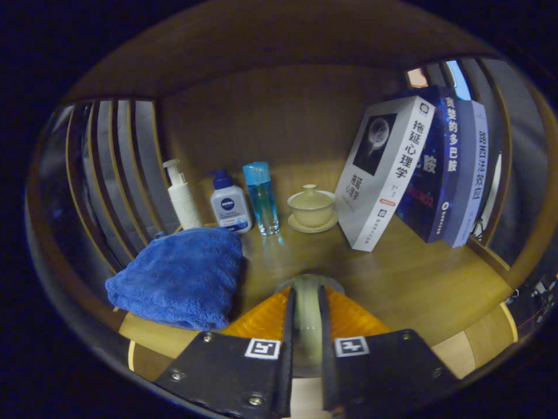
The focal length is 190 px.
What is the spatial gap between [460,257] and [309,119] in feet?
1.22

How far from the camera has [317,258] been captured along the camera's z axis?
0.25m

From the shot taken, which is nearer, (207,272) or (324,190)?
(207,272)

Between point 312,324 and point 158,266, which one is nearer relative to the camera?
point 312,324

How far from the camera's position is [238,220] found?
1.115 ft

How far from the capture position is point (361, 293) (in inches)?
7.01

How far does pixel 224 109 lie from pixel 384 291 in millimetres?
426

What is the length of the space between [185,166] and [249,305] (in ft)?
1.09

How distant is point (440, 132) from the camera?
0.15 meters

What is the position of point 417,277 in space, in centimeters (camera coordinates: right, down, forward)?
(16.4, 9.5, 17.1)

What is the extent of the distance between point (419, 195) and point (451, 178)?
6.9 centimetres

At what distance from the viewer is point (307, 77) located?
0.28 meters

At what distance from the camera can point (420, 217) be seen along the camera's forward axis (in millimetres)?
238

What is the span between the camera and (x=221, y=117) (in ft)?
1.05

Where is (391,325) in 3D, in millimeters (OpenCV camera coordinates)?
(104, 130, 126)

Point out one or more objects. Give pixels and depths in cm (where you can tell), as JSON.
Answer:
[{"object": "wooden table", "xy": [426, 285], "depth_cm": 15.5}, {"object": "blue-capped lotion bottle", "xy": [229, 203], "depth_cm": 32.3}, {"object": "white pump bottle", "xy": [182, 198], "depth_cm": 31.5}, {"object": "clear blue bottle", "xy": [262, 198]}, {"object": "blue towel", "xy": [179, 279], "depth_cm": 16.7}]

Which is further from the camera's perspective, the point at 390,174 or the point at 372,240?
the point at 372,240

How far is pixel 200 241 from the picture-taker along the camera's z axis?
234mm
